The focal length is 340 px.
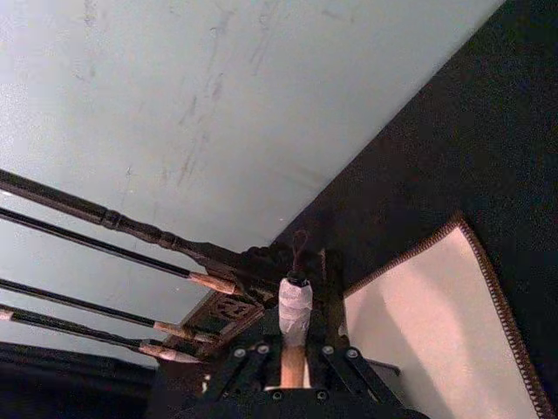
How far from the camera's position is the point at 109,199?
1.536ft

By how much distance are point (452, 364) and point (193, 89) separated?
0.312 metres

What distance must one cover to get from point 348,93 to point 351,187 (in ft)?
0.316

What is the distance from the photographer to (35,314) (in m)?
0.379

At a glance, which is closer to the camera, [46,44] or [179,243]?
[179,243]

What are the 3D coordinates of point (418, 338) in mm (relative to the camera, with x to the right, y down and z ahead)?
(92, 84, 222)

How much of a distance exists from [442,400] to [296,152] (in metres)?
0.276

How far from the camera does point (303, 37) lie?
0.298 metres

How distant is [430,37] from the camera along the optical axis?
293 millimetres

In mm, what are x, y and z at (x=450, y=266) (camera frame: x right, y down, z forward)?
(111, 37, 220)

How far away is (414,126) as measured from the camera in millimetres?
309

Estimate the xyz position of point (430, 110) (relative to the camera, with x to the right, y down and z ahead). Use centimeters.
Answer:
(13.3, -8.6, 29.7)

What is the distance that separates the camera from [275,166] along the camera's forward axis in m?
0.413

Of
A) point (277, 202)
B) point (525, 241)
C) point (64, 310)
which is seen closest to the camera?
point (525, 241)

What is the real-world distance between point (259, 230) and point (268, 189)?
0.284 feet

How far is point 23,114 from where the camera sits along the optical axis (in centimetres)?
36.9

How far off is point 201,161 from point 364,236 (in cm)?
21.1

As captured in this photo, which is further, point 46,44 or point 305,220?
point 305,220

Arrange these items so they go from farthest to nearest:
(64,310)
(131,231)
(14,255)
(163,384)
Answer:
(163,384)
(64,310)
(14,255)
(131,231)

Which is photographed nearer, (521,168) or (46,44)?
(521,168)

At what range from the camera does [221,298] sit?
0.314m

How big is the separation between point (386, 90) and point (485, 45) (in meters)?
0.088

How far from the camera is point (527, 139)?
0.207 m
